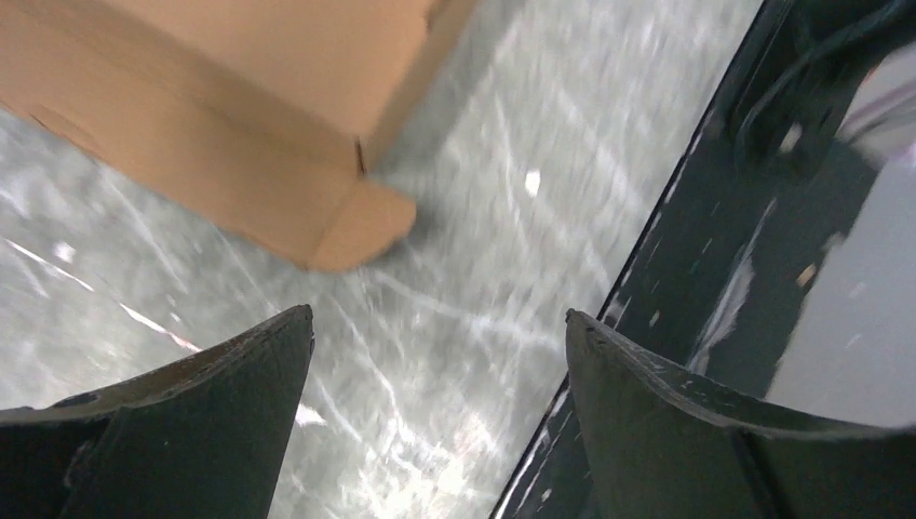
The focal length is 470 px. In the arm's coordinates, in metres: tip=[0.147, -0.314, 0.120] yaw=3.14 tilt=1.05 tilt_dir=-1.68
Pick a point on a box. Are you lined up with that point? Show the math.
Box: at (240, 100)
Going straight down, the gripper lands at: (408, 324)
Error right in the image ≈ -0.083 m
Error up in the image ≈ 0.100 m
Image right, in the arm's axes = (cos(yaw), sin(yaw)) = (cos(3.14), sin(3.14)) = (-1.000, 0.002)
Image up, in the arm's axes = (-sin(yaw), cos(yaw)) = (-0.002, -1.000)
Move = error right × image right + error up × image up = -0.083 × (-1.000, 0.002) + 0.100 × (-0.002, -1.000) = (0.083, -0.100) m
New position = tip + move = (0.147, -0.314) + (0.083, -0.100) = (0.230, -0.414) m
Distance to move = √(0.083² + (-0.100)²) = 0.130 m
Lined up (within 0.02 m)? 0.130 ≥ 0.02, so no
